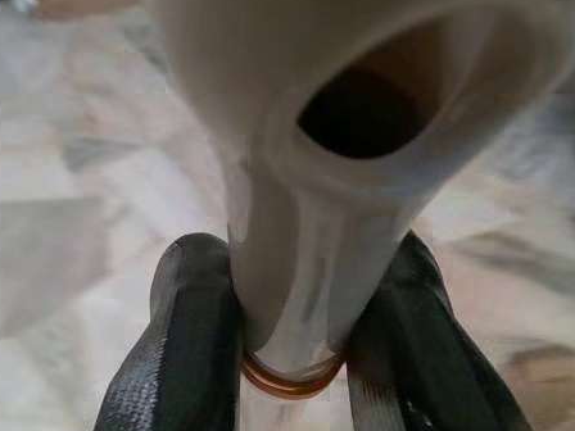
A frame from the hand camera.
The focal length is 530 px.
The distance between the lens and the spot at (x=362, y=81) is 0.075 metres.
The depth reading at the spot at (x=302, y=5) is 0.064 metres.
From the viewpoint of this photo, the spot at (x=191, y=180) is 1.027 metres away.
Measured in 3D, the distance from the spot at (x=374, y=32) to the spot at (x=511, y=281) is 0.973 metres.
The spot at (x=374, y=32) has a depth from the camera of 0.065 metres.
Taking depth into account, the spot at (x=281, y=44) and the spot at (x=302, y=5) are 0.005 metres apart.
